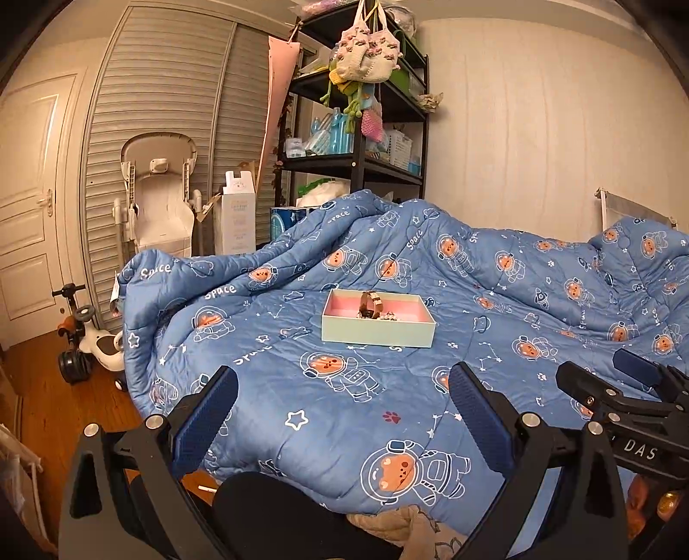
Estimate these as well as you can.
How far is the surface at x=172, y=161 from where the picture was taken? The depth is 1139 mm.
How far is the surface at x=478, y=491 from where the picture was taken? The depth is 178 mm.
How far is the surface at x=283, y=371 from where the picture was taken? The depth is 355 mm.
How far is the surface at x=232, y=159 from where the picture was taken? The depth is 1580 mm.
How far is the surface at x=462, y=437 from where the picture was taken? The depth is 253 mm.
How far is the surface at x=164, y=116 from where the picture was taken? The depth is 1053 mm.
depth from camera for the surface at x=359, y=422 It's roughly 275 mm from the lens.
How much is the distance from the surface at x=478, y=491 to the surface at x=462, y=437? Roughly 79 mm in a straight line.
